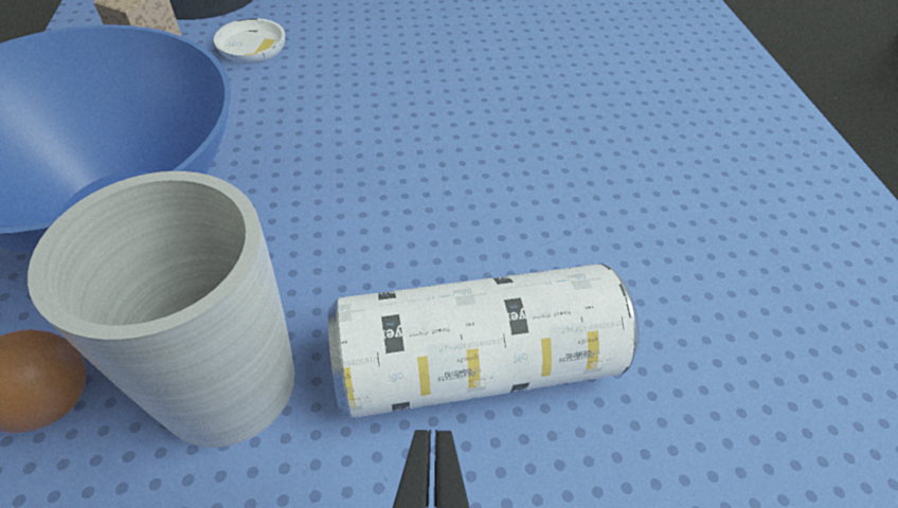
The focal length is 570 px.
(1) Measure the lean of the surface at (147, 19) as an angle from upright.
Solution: 0°
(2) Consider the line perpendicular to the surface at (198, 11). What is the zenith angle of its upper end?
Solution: 90°
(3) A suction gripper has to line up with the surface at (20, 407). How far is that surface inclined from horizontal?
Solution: 65°
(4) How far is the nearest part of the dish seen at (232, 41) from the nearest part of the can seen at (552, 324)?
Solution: 25.6 cm
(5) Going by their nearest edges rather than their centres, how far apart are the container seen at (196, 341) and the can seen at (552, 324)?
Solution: 1.8 cm
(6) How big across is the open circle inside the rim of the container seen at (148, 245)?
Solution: 6.3 cm
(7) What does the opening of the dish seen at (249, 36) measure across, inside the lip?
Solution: 4.9 cm
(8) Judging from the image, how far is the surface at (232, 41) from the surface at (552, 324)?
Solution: 36.2 cm
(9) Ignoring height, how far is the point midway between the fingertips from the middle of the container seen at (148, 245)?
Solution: 11.4 cm
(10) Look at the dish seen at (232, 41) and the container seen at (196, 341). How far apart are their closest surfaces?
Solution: 23.5 cm
